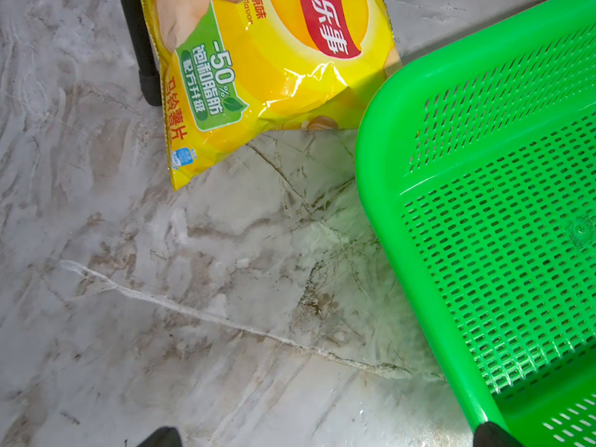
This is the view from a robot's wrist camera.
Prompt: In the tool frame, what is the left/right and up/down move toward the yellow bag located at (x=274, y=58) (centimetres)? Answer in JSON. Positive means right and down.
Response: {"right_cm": -3.3, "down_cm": -11.3}

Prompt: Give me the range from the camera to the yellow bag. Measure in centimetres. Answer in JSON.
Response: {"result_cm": 19.1}

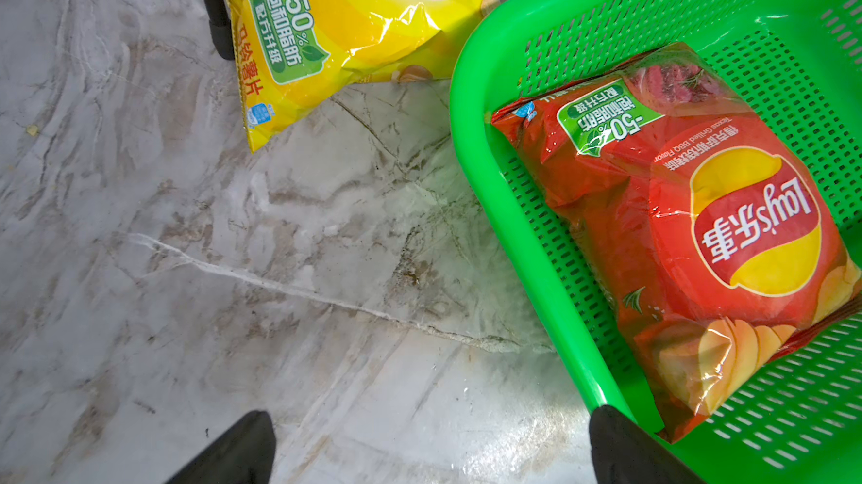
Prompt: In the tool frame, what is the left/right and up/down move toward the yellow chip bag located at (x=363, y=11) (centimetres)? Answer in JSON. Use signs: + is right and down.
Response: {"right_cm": -3.9, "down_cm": -11.3}

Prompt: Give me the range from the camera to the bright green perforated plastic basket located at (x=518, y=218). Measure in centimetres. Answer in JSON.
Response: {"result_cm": 15.1}

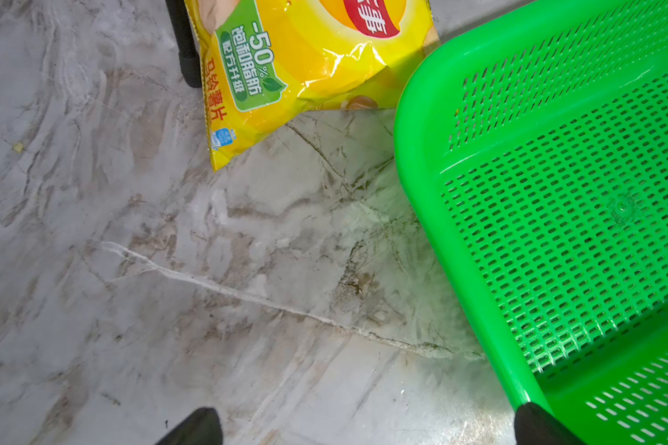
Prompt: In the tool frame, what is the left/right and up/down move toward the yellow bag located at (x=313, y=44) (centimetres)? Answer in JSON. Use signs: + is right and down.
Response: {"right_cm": -3.4, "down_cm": -10.9}

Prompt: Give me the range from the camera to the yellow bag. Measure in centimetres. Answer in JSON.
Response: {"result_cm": 19.4}

